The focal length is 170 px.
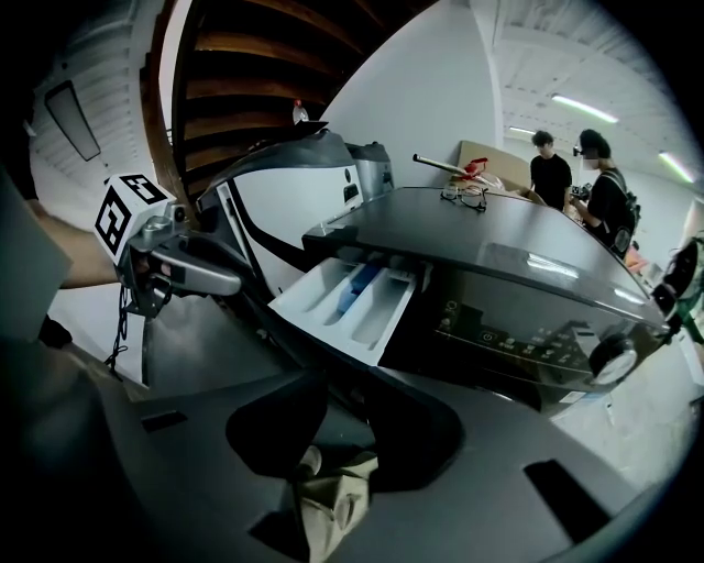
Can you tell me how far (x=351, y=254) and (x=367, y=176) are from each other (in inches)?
38.71

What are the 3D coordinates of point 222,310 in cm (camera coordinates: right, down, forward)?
(-140.6, 29.2, 156.5)

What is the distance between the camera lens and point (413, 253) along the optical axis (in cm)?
17.1

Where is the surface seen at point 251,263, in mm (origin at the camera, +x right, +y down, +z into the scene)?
(-394, -84, 605)

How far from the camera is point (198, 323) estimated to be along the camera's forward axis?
145.4 cm

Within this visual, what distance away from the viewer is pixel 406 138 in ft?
3.500

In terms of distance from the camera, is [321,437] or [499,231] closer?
[499,231]

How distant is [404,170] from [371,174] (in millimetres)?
546

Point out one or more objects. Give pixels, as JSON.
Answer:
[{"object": "control panel", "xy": [517, 329]}]

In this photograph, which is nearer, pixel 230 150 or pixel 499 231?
pixel 499 231

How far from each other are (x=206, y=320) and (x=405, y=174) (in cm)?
251.3

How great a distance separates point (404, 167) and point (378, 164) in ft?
1.493

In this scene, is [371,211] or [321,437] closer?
[371,211]

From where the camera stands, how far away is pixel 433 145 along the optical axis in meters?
1.016

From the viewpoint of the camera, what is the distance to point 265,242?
0.526 m

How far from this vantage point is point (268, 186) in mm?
413

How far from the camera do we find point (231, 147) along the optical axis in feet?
3.095

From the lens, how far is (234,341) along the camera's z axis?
4.027ft
